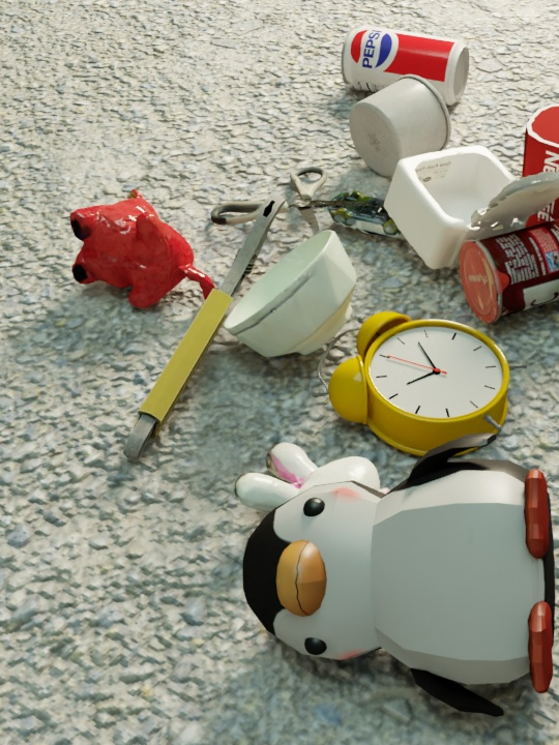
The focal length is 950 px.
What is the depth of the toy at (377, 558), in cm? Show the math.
Edge pixels: (241, 571), (554, 569)
True size across the line of sight ≈ 18.9 cm
Size in the image = √((554 − 241)² + (571 − 569)²) = 313 px
Distance from the camera = focal length × true size ÷ size in the image = 950 × 18.9 ÷ 313 = 57.4 cm
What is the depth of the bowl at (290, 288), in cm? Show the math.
Edge pixels: (340, 241), (240, 342)
True size across the line of sight ≈ 11.4 cm
Size in the image = √((340 − 240)² + (342 − 241)²) = 142 px
Distance from the camera = focal length × true size ÷ size in the image = 950 × 11.4 ÷ 142 = 76.3 cm
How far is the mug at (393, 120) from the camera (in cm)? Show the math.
Edge pixels: (356, 150), (444, 102)
True size across the line of sight ≈ 10.3 cm
Size in the image = √((444 − 356)² + (150 − 102)²) = 100 px
Distance from the camera = focal length × true size ÷ size in the image = 950 × 10.3 ÷ 100 = 97.8 cm
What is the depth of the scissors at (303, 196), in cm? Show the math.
Edge pixels: (210, 218), (379, 200)
True size across the line of sight ≈ 16.1 cm
Size in the image = √((379 − 210)² + (218 − 200)²) = 170 px
Distance from the camera = focal length × true size ÷ size in the image = 950 × 16.1 ÷ 170 = 90.0 cm
